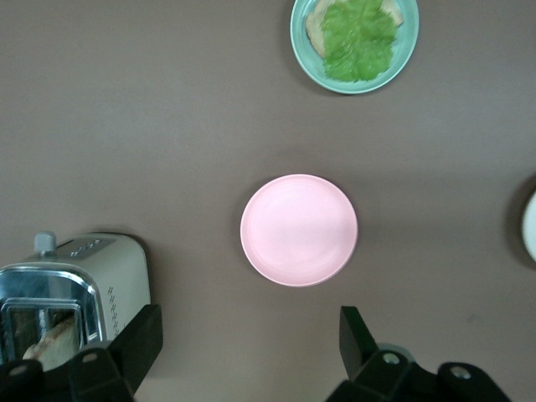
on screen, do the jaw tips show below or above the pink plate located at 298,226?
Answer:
below
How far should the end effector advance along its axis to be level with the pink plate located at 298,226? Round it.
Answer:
16 inches
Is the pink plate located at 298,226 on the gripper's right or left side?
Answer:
right
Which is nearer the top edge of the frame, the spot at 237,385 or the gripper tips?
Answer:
the gripper tips
